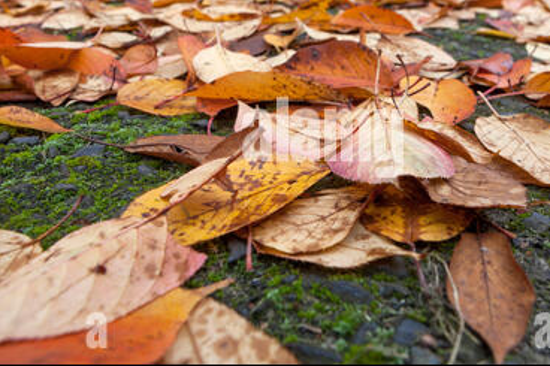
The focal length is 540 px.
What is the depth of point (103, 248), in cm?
21.6
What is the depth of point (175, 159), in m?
0.30
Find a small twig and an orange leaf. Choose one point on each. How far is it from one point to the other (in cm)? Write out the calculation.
Small twig: pixel (458, 312), depth: about 20.9 cm
Orange leaf: pixel (490, 290), depth: about 21.6 cm
Offset across the image: about 1.7 cm
Depth offset = 21.6 - 20.9 = 0.7 cm
Distance = sqrt(offset across the image^2 + depth offset^2) = sqrt(1.7^2 + 0.7^2) = 1.8 cm
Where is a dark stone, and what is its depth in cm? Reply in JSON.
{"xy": [314, 354], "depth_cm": 19.7}
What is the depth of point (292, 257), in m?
0.23
